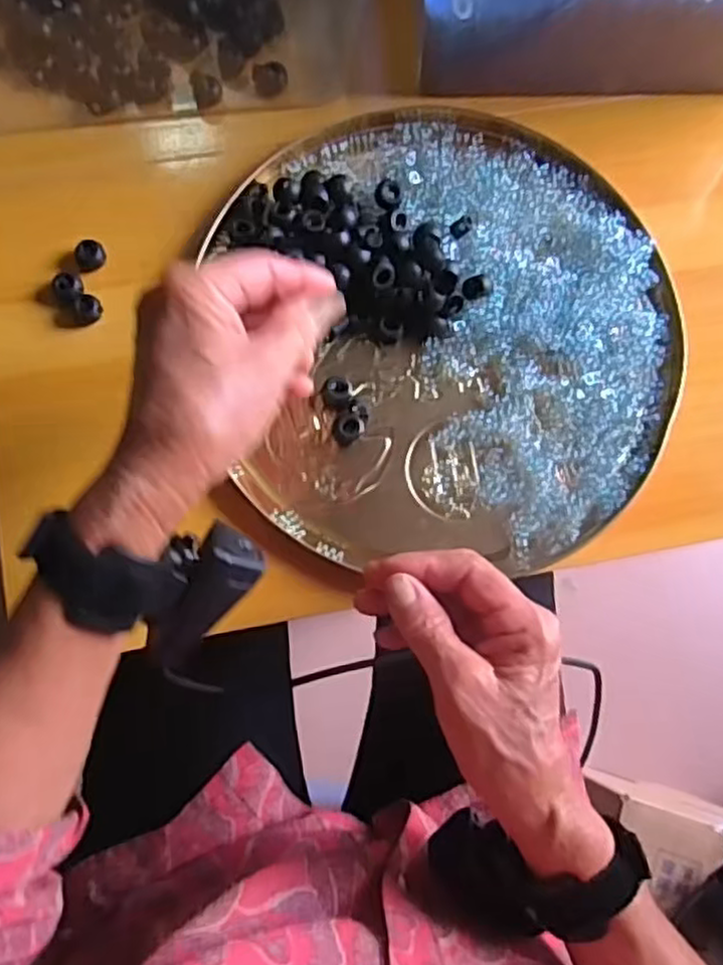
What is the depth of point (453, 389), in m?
0.415
